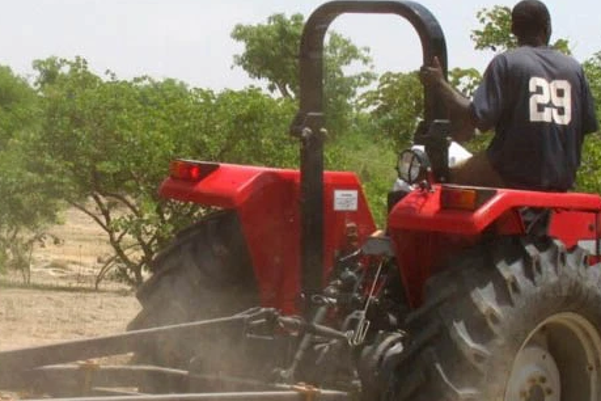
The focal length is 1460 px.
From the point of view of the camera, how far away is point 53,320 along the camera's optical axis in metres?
12.4

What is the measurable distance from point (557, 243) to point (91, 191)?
11.9 meters

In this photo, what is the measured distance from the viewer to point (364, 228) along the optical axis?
6.45 meters

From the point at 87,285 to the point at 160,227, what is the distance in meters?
4.29

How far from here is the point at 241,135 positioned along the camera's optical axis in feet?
53.7

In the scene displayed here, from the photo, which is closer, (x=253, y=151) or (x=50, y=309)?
(x=50, y=309)

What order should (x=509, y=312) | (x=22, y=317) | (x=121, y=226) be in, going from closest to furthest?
(x=509, y=312)
(x=22, y=317)
(x=121, y=226)

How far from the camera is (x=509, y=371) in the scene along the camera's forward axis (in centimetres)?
534

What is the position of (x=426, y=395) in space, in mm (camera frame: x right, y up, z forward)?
(444, -687, 5149)

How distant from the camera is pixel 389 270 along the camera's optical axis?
599 centimetres

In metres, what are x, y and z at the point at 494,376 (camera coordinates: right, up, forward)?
(0.70, -0.63, 5.25)

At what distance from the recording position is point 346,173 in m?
6.54

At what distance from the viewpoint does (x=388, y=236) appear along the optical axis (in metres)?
5.83

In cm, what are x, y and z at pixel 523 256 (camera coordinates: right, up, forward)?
(83, -21, 546)

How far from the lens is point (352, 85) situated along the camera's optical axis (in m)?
34.8

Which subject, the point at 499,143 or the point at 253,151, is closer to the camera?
the point at 499,143

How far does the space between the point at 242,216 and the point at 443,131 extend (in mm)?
994

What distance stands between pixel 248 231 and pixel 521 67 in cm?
135

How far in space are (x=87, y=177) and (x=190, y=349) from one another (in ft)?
37.0

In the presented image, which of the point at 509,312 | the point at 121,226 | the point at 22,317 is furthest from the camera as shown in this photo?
the point at 121,226

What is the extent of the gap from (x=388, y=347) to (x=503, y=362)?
1.56 ft

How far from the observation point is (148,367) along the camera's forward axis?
5.57 meters

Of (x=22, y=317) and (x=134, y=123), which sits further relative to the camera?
(x=134, y=123)
